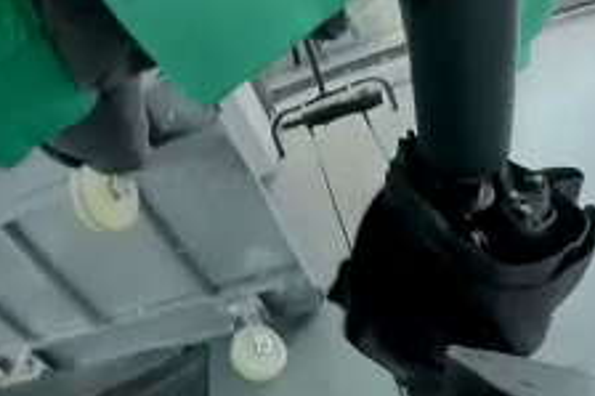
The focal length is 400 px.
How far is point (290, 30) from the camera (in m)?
0.201
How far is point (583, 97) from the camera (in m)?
1.246
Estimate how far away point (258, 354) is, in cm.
83.3
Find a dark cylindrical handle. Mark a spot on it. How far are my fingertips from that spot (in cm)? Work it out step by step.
Where the fingertips would meet: at (306, 348), depth ≈ 10.7 cm
Dark cylindrical handle: at (474, 65), depth ≈ 11.4 cm
Ahead = object depth - fingertip depth = 11.4 - 10.7 = 0.7 cm
Right of the fingertips ≈ 5.0 cm
Down from the fingertips ≈ -8.2 cm
Total distance = √(ahead² + right² + down²) = √(0.7² + 5.0² + (-8.2)²) = 9.6 cm
